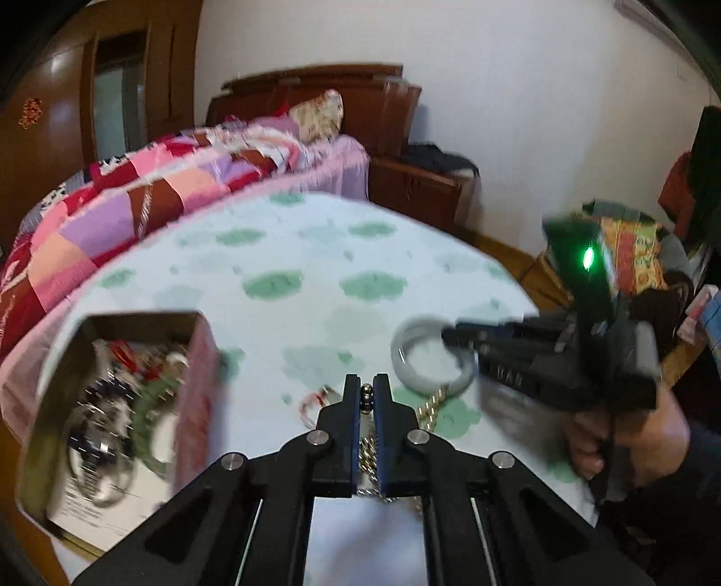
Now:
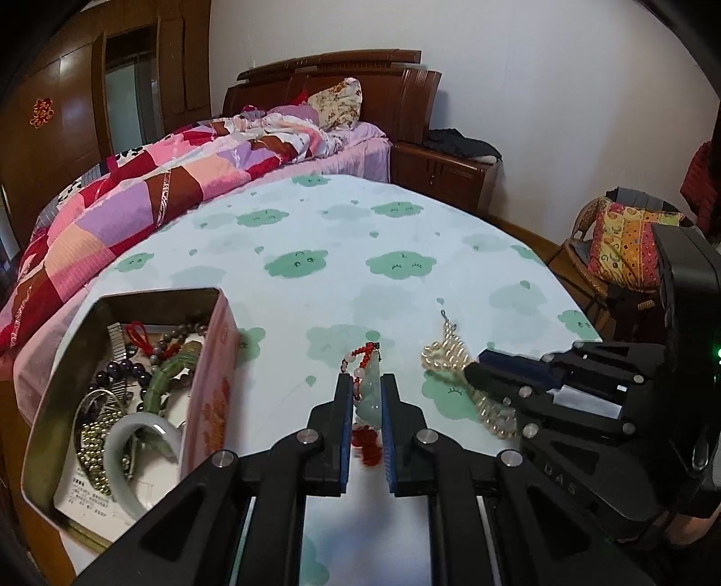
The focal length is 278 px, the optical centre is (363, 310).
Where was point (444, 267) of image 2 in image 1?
[415, 288]
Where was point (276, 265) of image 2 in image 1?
[253, 285]
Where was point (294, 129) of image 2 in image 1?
[274, 143]
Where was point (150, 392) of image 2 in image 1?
[136, 411]
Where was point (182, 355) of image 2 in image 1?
[166, 375]
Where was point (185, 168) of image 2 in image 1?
[167, 180]
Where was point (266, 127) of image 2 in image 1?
[248, 140]
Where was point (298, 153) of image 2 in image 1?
[277, 167]
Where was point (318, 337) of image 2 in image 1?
[293, 358]
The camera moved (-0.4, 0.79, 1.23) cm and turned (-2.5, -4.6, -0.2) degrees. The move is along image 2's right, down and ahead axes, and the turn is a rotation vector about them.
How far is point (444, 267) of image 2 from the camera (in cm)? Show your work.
Match in image 1: (415, 288)
Lens distortion: small
With the camera's turn undone = (415, 288) rotated by (2.5, 4.6, 0.2) degrees = (439, 275)
Shift in y = 275 - 267 = 8 px, too small to triangulate
Depth by eye ≈ 27.7 cm
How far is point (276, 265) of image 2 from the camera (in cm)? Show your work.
Match in image 1: (253, 285)
Lens distortion: small
With the camera's turn undone = (253, 285) rotated by (2.5, 4.6, 0.2) degrees = (278, 273)
Shift in y = 273 - 265 = 8 px, too small to triangulate
Depth by eye ≈ 27.4 cm
